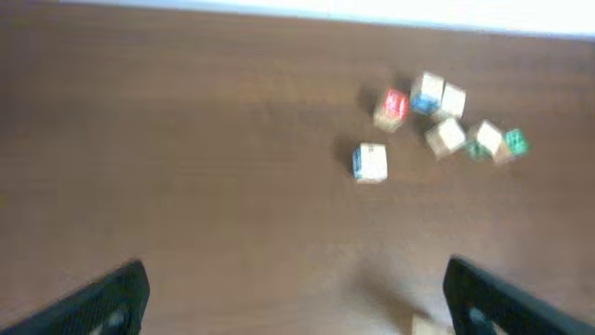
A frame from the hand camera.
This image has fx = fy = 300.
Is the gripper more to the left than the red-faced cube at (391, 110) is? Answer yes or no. Yes.
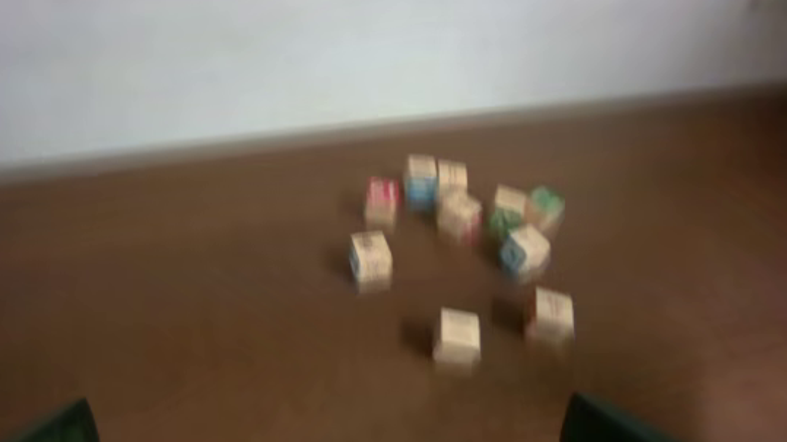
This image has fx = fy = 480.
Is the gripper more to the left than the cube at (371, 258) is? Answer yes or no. Yes.
